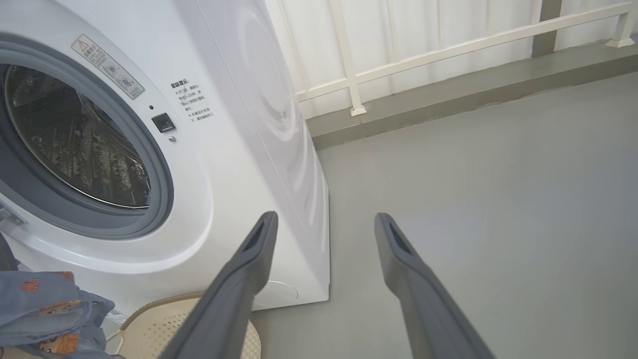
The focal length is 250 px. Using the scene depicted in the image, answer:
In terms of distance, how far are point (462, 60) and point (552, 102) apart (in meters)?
0.39

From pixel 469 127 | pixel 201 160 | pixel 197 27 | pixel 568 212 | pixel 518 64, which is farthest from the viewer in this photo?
pixel 518 64

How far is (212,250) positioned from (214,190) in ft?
0.43

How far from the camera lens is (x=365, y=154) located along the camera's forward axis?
93.5 centimetres

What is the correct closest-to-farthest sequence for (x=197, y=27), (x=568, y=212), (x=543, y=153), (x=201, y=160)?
(x=197, y=27), (x=201, y=160), (x=568, y=212), (x=543, y=153)

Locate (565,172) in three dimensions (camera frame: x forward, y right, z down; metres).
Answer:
(0.560, 0.593, -0.008)

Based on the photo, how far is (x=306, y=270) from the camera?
43.5 centimetres

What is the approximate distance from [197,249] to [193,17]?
0.34 meters

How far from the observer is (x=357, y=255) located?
57.8 cm

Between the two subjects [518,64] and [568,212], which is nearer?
[568,212]

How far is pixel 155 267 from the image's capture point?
0.46 metres

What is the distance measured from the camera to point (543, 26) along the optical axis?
2.913ft

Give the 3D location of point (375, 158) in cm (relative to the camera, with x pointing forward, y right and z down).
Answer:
(88.7, 20.8, -6.4)

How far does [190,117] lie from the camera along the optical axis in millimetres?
282

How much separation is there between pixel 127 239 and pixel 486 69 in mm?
1380

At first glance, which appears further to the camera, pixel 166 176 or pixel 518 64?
pixel 518 64

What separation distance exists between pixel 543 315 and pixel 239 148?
1.699 ft

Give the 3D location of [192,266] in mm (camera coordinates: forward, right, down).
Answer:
(438, -229, 163)

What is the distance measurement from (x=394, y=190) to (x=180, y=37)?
0.63m

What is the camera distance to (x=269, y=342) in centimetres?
47.7

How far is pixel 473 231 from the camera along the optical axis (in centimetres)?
52.4

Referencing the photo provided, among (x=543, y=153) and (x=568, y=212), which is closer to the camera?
(x=568, y=212)

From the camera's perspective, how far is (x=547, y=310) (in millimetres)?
363
